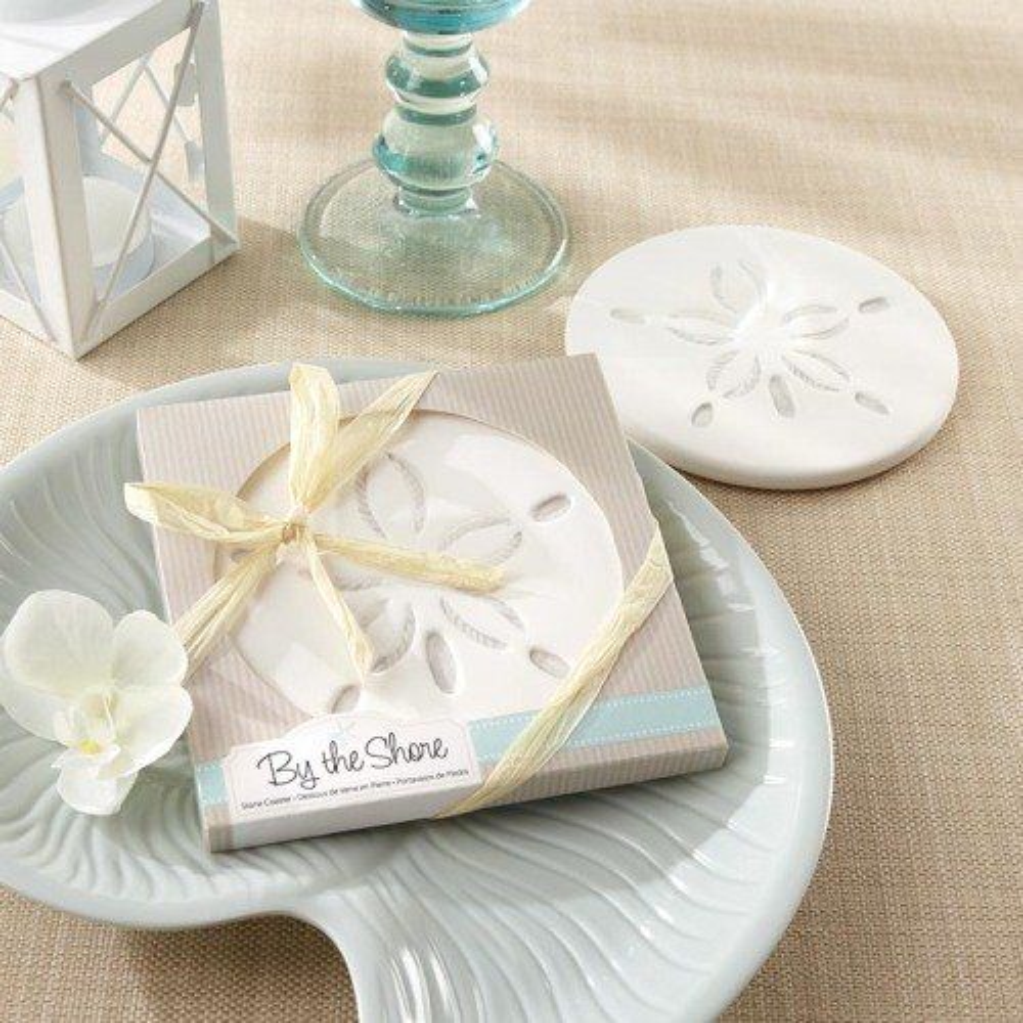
How far into the scene is the blue label stripe at (588,731), counting from the camera in cm? Tell me briefly. Answer: The depth is 53.7 cm.
Estimate the true distance between the white sand dollar coaster at (768,354) and the raffia ribbon bow at (309,492). Answer in cm. Tell me briefly. Answer: ~16.7 cm
Q: distance between the glass candlestick base at (434,244) and the blue label stripe at (588,731) in cm? Tell me briefly. Answer: Around 22.4 cm, point to point.
The white sand dollar coaster at (768,354): less than 30 cm from camera? Answer: nope
